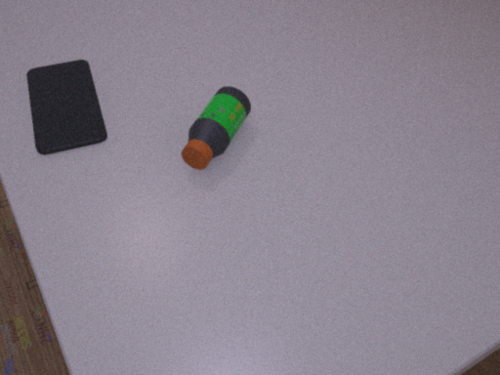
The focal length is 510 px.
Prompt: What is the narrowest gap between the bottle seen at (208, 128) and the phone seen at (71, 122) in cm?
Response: 9.6 centimeters.

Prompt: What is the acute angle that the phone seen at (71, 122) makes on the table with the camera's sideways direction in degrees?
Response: 70 degrees.

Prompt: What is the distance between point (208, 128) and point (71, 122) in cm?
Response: 16.8 centimeters.

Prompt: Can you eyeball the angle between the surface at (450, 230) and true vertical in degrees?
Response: 90 degrees.

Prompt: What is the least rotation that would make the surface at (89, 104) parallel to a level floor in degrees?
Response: 0 degrees.

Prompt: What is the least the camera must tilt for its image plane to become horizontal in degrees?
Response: 41 degrees.

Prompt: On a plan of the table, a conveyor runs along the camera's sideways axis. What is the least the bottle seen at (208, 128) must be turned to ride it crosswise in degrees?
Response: 21 degrees.

